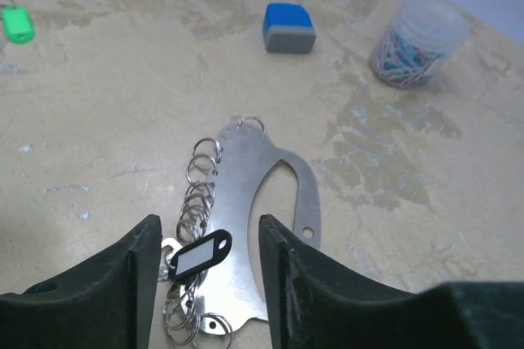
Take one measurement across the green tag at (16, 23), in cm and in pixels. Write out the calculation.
True size ≈ 2.2 cm
Edges: (5, 27), (31, 20)
Size in pixels = √((31 - 5)² + (27 - 20)²) = 27 px
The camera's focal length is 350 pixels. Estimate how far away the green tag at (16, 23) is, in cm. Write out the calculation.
Depth = focal length · true size / size in pixels = 350 · 2.2 / 27 = 28.5 cm
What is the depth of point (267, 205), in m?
0.244
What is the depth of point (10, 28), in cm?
30.5
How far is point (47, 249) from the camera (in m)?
0.214
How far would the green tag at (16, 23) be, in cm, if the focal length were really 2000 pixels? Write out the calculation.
Depth = focal length · true size / size in pixels = 2000 · 2.2 / 27 = 163.0 cm
